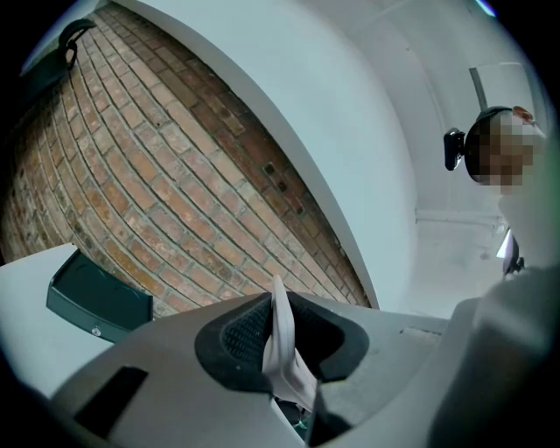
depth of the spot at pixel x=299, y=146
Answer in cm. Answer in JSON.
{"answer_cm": 34.6}

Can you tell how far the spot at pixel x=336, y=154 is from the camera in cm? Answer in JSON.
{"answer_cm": 37.3}

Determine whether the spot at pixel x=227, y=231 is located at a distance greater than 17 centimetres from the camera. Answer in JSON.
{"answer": true}

